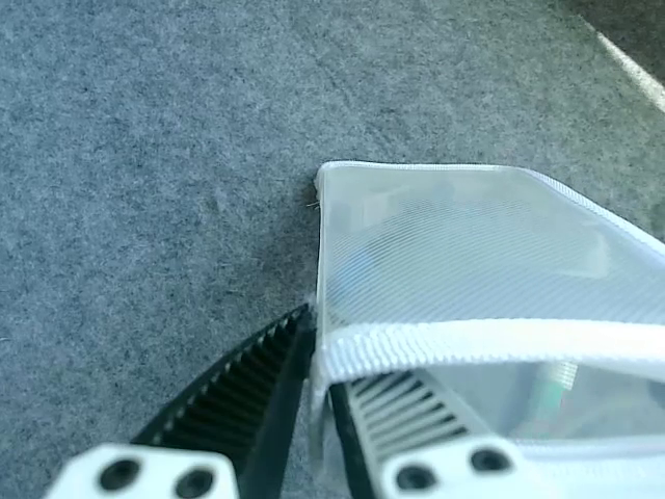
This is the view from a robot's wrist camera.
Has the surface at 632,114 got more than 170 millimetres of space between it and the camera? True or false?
True.
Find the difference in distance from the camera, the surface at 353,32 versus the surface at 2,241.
Approx. 69 millimetres.
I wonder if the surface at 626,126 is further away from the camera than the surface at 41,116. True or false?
True.
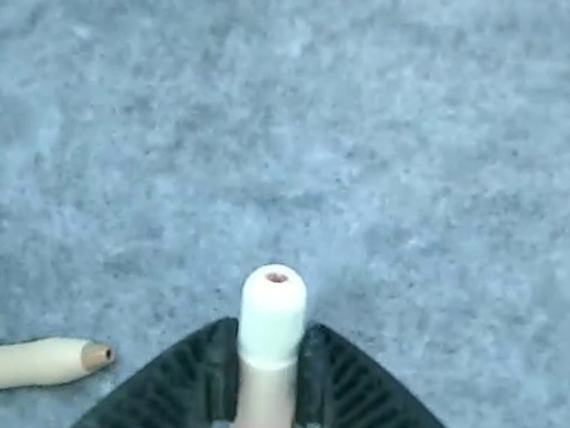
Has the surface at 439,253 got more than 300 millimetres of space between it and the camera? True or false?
False.
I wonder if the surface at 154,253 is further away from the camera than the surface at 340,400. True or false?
True.
